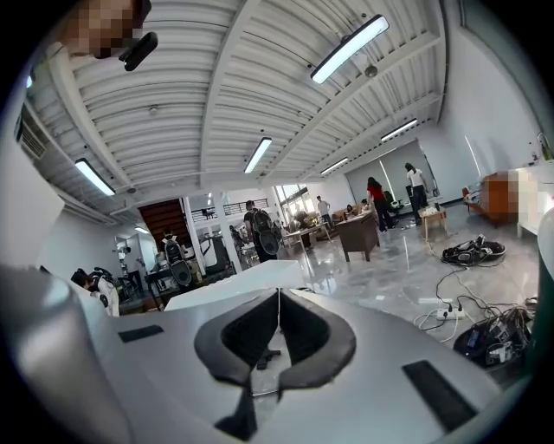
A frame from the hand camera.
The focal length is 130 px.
How far does the camera sit from the spot at (x=193, y=176)?
It's 2.91 metres away.
Estimate how far from the lens the spot at (x=338, y=291) is.
1.50 metres from the camera.
The spot at (x=222, y=186) vs the spot at (x=287, y=179): is the first one farther from the camera?
No.
Where along the depth axis is the spot at (x=309, y=271), counting from the camera?
I'd estimate 2.51 metres.
